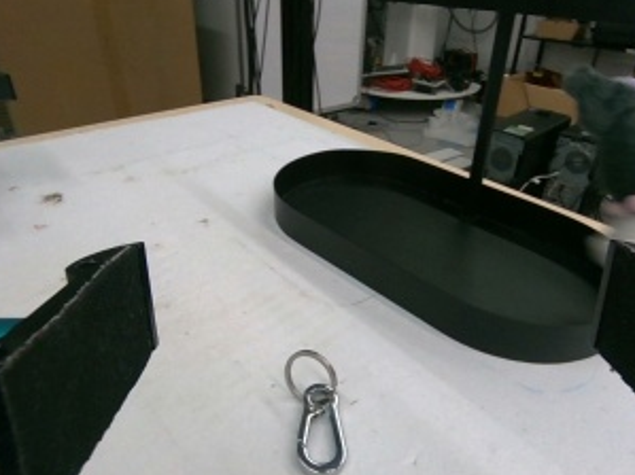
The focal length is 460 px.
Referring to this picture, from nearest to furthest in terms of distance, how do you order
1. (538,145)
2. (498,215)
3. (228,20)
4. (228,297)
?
(228,297), (498,215), (538,145), (228,20)

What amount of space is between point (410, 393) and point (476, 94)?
10.354 ft

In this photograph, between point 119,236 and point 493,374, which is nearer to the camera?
point 493,374

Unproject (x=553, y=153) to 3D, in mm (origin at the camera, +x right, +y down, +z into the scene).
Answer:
(866, -308, 1681)

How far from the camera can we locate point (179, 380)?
0.829 feet

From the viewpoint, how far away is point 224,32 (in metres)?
2.11

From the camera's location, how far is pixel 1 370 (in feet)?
0.17

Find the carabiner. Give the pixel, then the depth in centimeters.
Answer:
[319, 427], 22.8 centimeters

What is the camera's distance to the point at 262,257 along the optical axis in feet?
1.16

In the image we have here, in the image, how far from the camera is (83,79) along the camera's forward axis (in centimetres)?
173.1

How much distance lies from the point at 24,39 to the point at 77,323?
6.280 ft

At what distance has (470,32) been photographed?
334.5 centimetres

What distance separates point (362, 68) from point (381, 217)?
2.45 m

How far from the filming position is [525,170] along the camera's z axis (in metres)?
1.61

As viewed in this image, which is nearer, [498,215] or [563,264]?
[563,264]

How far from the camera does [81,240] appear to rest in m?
0.37

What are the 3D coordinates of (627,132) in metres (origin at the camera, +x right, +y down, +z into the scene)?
(0.192, -0.065, 0.281)

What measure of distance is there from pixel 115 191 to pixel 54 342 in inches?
16.67
